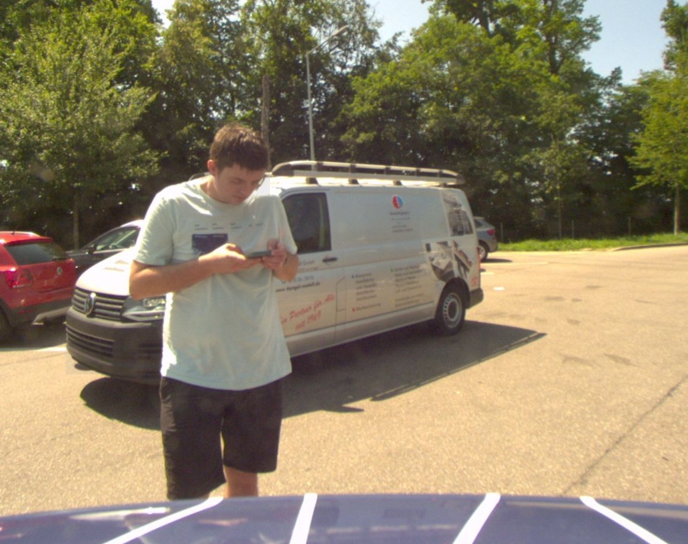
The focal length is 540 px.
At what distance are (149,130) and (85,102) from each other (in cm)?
550

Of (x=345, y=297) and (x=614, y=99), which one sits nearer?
(x=345, y=297)

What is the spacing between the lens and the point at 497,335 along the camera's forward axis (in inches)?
299

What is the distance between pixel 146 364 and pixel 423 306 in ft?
16.1

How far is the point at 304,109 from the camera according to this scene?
28290mm

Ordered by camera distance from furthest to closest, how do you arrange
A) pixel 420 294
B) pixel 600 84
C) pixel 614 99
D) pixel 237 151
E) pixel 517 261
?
pixel 600 84 → pixel 614 99 → pixel 237 151 → pixel 517 261 → pixel 420 294

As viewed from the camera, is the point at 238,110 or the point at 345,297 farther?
the point at 238,110

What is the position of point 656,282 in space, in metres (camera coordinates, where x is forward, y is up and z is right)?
(12.68, -0.20, 6.98)

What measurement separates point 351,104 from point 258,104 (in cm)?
540

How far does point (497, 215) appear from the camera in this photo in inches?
1189

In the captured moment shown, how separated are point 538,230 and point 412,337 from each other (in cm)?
3025

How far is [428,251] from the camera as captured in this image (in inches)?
256

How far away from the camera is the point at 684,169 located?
28086mm

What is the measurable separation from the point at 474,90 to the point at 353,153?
925 centimetres

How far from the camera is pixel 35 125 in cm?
1462

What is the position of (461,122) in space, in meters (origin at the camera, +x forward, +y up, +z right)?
(27.04, 7.58, 5.84)

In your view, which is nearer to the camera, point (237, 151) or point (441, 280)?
point (441, 280)

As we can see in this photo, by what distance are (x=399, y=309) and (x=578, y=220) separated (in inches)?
1326

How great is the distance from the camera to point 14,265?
6.92m

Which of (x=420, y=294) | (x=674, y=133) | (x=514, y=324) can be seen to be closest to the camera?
(x=420, y=294)

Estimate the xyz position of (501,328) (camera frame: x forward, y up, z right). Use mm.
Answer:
(8041, -779, 2241)

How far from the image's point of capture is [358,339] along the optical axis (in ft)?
18.3

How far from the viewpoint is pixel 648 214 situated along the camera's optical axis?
35.9 m
